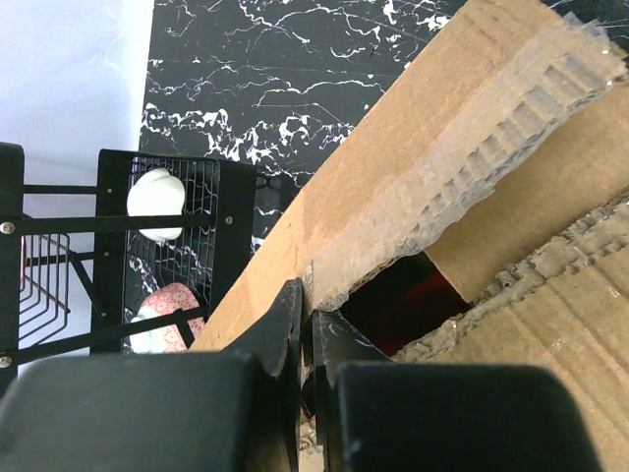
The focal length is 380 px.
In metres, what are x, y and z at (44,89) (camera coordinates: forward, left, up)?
(0.516, 0.369, 0.204)

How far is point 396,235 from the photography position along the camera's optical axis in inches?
3.79

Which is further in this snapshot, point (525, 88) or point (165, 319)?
point (165, 319)

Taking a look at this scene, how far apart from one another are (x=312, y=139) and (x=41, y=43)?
0.404 meters

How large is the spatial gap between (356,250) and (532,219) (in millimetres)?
53

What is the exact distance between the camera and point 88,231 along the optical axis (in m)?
0.293

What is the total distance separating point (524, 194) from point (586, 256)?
0.023 metres

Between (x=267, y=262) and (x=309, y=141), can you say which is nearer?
(x=267, y=262)

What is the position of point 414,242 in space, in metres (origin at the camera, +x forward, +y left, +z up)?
(0.092, -0.024, -0.001)

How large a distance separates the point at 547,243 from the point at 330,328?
6.5 centimetres

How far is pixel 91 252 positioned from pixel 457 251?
0.573m

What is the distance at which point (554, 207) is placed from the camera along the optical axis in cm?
10.7

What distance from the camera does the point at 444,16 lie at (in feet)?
0.985

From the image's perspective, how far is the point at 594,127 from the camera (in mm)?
99

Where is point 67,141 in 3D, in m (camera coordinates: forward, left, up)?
(0.554, 0.363, 0.144)

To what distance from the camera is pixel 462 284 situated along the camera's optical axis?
126 mm

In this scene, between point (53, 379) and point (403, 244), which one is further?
point (403, 244)

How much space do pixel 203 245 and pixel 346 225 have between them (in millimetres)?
426

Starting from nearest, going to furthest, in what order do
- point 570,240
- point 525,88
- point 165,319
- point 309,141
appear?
point 525,88
point 570,240
point 165,319
point 309,141

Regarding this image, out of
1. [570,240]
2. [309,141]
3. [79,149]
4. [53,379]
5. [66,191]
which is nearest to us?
[53,379]

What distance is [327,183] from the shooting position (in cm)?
14.6

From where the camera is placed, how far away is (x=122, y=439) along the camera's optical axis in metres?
0.032

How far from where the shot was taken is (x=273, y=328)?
3.50 inches
